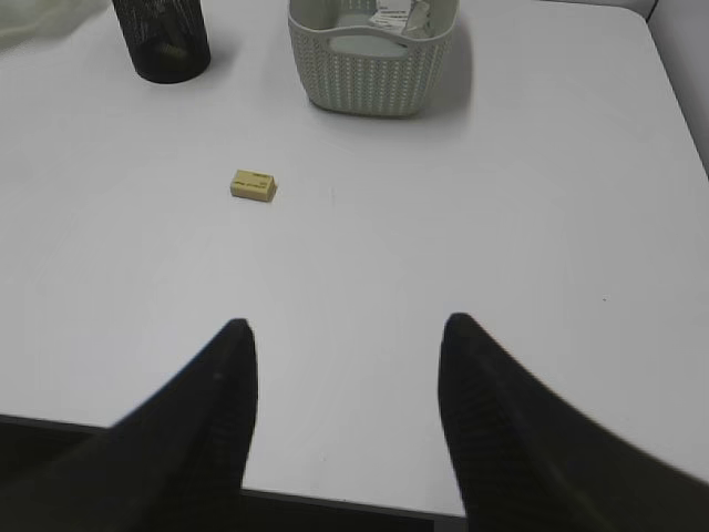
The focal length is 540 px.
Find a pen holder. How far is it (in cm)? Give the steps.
Position in the image: (163, 30)
Opposite edges: (126, 45), (204, 29)
Size in pixels = sqrt((204 - 126)**2 + (45 - 29)**2) = 80 px
Real size ~ 7.4 cm
Depth = focal length * real size / size in pixels = 540 * 7.4 / 80 = 50.0 cm
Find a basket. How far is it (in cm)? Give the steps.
Position in the image: (358, 69)
Opposite edges: (295, 58), (443, 58)
Size in pixels = 443 - 295 = 148 px
Real size ~ 12.9 cm
Depth = focal length * real size / size in pixels = 540 * 12.9 / 148 = 47.1 cm
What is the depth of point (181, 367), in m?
0.356
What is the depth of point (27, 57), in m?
0.566
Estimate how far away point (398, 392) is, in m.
0.346
